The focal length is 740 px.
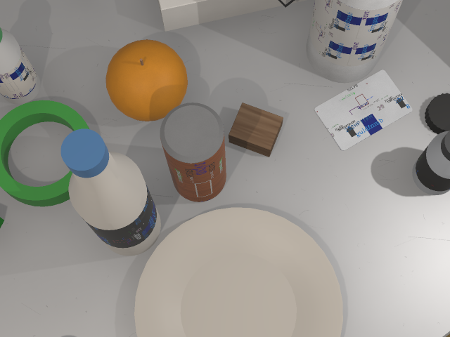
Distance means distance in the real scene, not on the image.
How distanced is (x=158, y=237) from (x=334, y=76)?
0.240m

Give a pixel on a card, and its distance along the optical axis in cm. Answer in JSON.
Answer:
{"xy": [363, 109], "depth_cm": 74.9}

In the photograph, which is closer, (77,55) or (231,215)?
(231,215)

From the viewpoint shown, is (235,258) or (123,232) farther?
(235,258)

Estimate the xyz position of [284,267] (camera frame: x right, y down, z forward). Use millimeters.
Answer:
(56, 93, 697)

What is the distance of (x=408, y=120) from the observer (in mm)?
746

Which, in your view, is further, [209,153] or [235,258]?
[235,258]

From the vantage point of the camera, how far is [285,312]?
0.687 m

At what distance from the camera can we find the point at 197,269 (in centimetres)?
70.0

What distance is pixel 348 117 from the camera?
0.747m

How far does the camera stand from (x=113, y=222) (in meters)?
0.577

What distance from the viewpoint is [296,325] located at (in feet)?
2.240

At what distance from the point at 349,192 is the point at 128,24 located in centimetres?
29.2

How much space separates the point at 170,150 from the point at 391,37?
0.305m

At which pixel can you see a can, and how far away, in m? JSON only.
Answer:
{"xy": [195, 151], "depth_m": 0.598}

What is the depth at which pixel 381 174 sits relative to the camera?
729mm

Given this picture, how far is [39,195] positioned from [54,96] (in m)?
0.115

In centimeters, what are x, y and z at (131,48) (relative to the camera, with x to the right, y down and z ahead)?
(-8.9, -11.4, 69.9)

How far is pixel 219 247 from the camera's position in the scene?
703 mm
